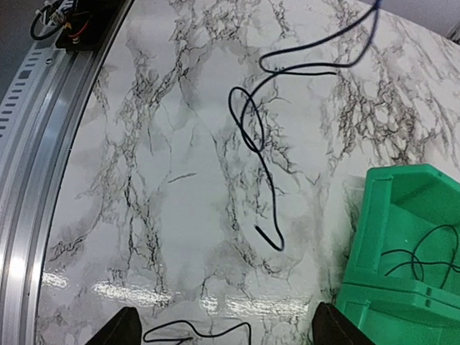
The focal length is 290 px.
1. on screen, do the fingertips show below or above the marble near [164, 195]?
below
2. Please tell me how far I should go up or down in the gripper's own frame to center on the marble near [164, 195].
0.044 m down
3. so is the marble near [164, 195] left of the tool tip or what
yes
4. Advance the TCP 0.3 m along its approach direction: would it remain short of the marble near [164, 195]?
no
